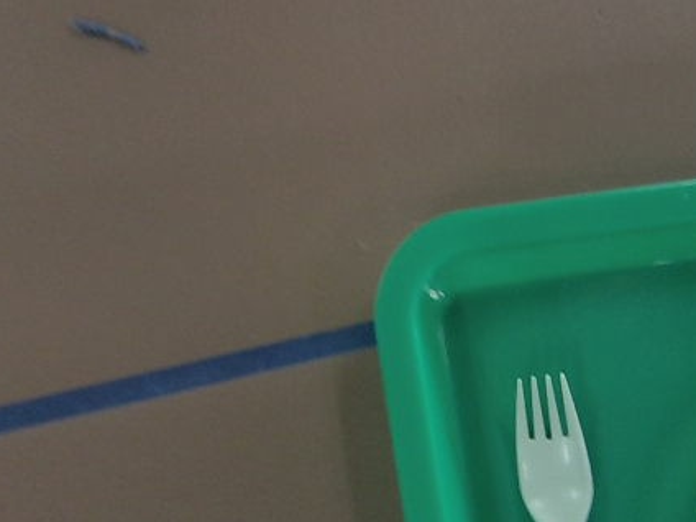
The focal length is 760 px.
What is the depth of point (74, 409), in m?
0.286
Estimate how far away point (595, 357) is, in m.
0.286
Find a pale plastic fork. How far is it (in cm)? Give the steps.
Location: (552, 462)
Endpoints: (530, 514), (590, 506)
Apparent size = √((590 − 530)² + (514 − 506)²) = 61 px
Actual size ≈ 2.2 cm
Depth = focal length × actual size / apparent size = 760 × 2.2 / 61 = 27.4 cm
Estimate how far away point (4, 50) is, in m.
0.304
